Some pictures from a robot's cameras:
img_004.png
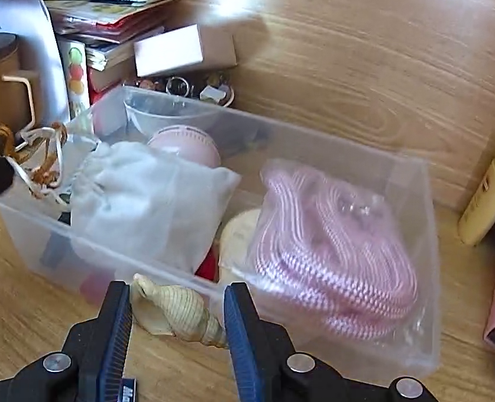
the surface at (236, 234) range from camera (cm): 21.4
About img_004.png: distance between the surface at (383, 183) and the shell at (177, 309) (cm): 20.2
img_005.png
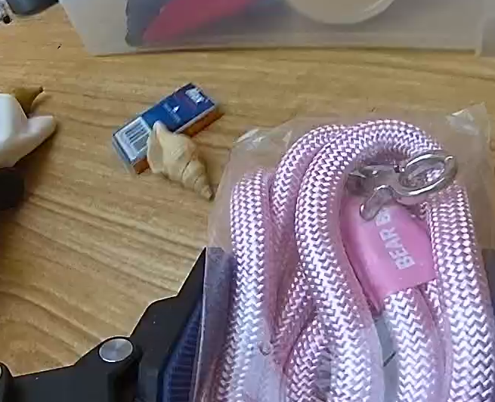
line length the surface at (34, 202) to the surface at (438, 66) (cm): 19.9
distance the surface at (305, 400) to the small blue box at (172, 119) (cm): 14.5
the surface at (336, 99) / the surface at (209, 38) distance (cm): 8.5
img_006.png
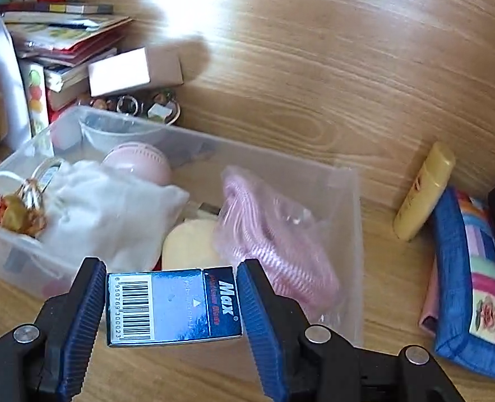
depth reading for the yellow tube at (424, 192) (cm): 30.7
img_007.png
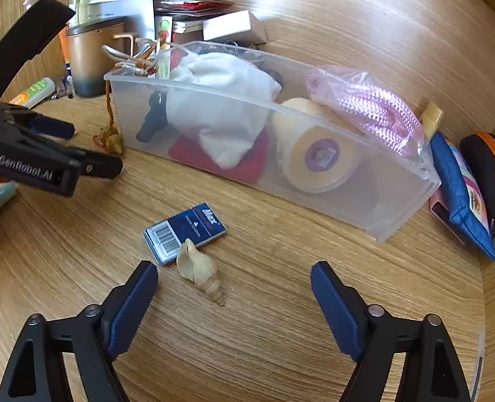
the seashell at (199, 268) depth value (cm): 11.6
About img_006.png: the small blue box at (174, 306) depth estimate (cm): 11.1
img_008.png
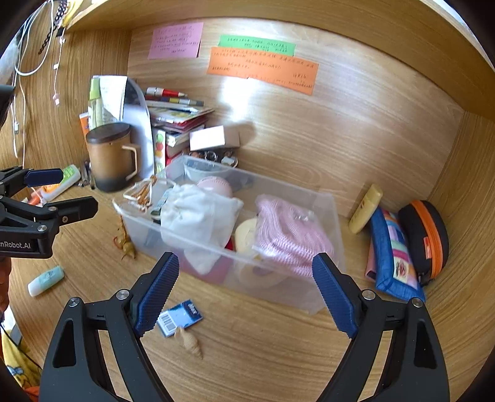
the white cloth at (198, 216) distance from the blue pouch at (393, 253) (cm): 28.3
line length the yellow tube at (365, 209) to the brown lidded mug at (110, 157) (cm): 46.7
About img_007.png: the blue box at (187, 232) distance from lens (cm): 13.6
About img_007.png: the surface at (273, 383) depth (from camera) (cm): 9.1
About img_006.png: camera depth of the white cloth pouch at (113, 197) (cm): 20.3
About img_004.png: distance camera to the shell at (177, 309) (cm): 12.4
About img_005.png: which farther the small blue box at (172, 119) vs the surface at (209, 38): surface at (209, 38)
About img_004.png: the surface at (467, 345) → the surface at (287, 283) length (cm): 20.2
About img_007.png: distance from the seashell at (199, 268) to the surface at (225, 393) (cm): 7.2
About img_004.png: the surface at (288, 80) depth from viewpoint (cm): 35.0
